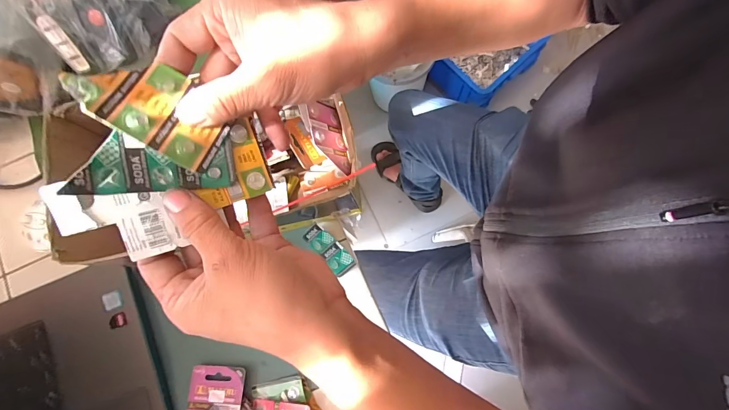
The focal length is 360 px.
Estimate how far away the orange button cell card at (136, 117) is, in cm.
20.3
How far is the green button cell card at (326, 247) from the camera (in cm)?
35.1
